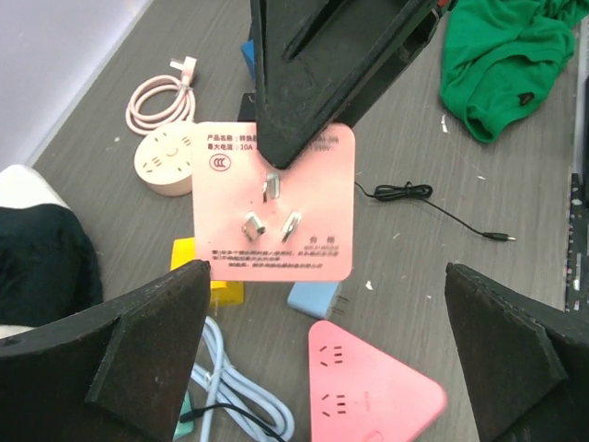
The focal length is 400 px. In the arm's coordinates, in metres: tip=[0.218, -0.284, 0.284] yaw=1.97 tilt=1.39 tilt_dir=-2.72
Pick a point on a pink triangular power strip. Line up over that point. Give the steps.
Pink triangular power strip: at (375, 401)
Going straight down, the gripper lands at: (327, 271)
Offset right in the image ≈ 0.004 m
Offset up in the image ≈ -0.023 m
Image right, in the arm's axes = (cos(yaw), sin(yaw)) = (cos(1.97), sin(1.97)) = (-0.389, 0.921)
Image up, in the arm's axes = (-sin(yaw), cos(yaw)) = (-0.921, -0.389)
Move = offset right × image right + offset up × image up = 0.004 × (-0.389, 0.921) + (-0.023) × (-0.921, -0.389) = (0.020, 0.013) m
Target = tip + move = (0.218, -0.284) + (0.020, 0.013) = (0.238, -0.271) m
Distance to move = √(0.020² + 0.013²) = 0.024 m
Lined up to begin with (within 0.02 m)? 0.024 ≥ 0.02, so no
